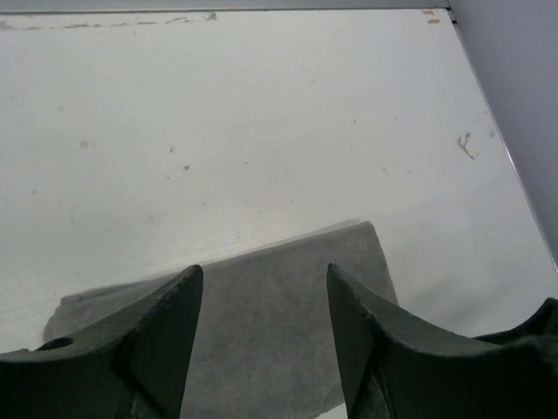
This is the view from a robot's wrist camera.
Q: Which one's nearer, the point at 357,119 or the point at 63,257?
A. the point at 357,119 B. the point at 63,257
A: B.
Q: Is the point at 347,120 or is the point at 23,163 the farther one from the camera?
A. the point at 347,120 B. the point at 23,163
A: A.
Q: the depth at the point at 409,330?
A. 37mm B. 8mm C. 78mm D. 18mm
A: C.
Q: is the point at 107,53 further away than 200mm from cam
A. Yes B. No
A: A.
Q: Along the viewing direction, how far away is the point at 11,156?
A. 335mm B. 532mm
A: A.
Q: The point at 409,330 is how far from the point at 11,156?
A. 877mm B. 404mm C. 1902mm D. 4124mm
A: B.
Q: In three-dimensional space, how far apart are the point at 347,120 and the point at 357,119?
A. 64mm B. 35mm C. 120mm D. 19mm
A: D.
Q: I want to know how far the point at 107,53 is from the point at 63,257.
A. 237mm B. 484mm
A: A.
